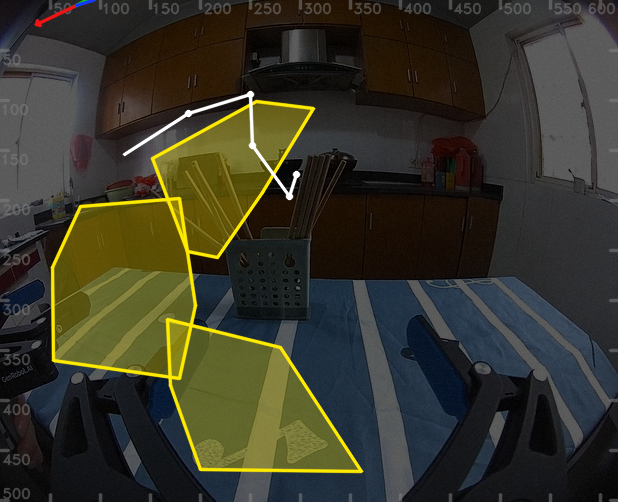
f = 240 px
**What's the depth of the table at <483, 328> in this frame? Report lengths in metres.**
0.33

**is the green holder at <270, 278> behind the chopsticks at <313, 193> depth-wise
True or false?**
true

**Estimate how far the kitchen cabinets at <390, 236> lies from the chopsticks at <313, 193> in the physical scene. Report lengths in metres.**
1.36

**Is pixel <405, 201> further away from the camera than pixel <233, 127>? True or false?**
false

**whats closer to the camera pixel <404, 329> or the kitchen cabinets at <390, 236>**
pixel <404, 329>

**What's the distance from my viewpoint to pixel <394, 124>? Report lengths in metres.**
1.80

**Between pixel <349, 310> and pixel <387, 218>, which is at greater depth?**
pixel <387, 218>

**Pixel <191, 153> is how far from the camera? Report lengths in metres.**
1.89

